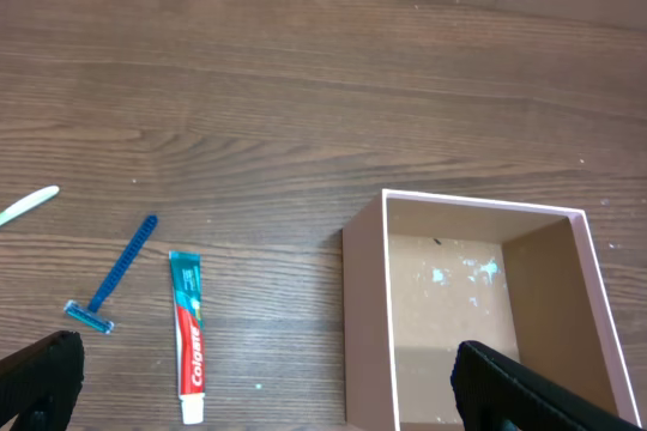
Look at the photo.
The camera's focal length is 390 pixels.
Given the fingertips' 70 cm straight-line range, does the blue razor seen at (82, 313) lie out of range?
No
Which lies at a smaller distance from the gripper's fingertips, the pale green toothbrush seen at (42, 195) or the toothpaste tube seen at (186, 261)?
The toothpaste tube
